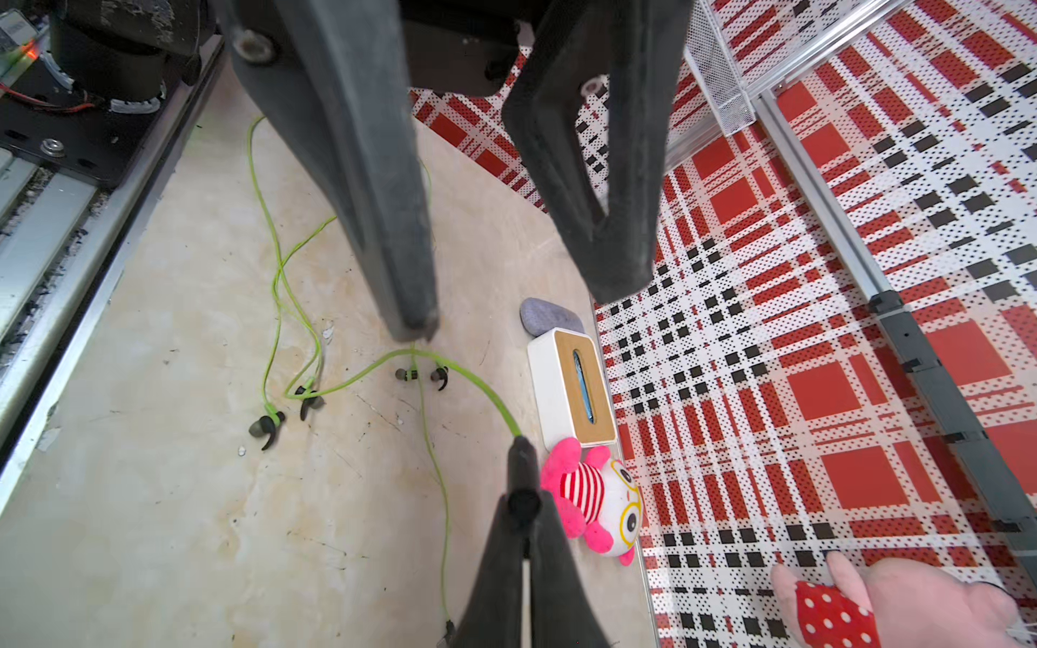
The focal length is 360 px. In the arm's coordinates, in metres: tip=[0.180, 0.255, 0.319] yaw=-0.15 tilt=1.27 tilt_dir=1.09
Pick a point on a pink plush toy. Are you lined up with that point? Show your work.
Pink plush toy: at (596, 491)
Where the gripper would land if lowered vertically: (214, 584)
Gap right in the image ≈ 0.375 m
Gap up in the image ≈ 0.115 m
Image right, in the arm's axes = (cos(yaw), sin(yaw)) = (cos(-0.15), sin(-0.15)) = (0.989, -0.149)
Image up, in the arm's axes = (-sin(yaw), cos(yaw)) = (0.149, 0.989)
Move = gap right · image right + gap up · image up = 0.375 · (0.989, -0.149) + 0.115 · (0.149, 0.989) = (0.388, 0.058) m
New position = tip + move = (0.180, 0.255) + (0.388, 0.058) = (0.568, 0.313) m
Distance to move = √(0.388² + 0.058²) = 0.392 m
Lined up (within 0.02 m)? 0.392 ≥ 0.02, so no
